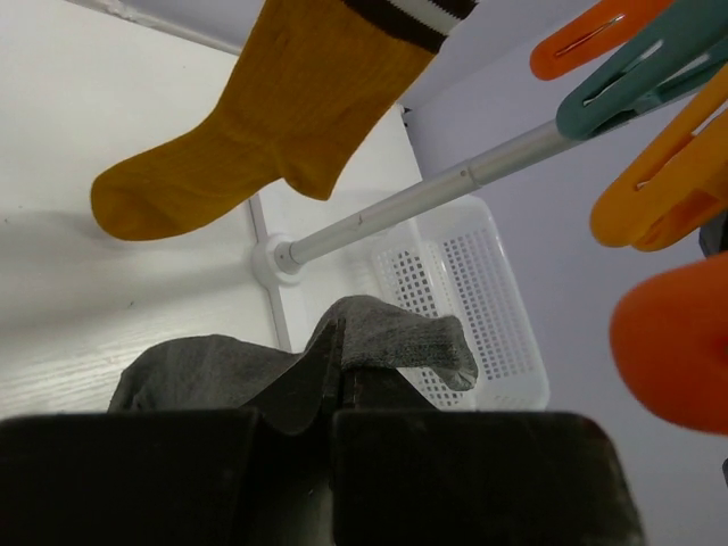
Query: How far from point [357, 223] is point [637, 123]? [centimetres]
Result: Close to 52.4cm.
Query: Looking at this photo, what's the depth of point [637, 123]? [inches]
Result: Roughly 25.9in from the viewpoint.
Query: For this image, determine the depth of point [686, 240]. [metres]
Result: That's 0.638m.
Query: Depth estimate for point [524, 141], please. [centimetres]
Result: Maybe 29.1cm.
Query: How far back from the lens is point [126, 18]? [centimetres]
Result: 44.6cm from the camera.
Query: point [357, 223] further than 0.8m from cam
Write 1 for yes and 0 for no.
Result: 0
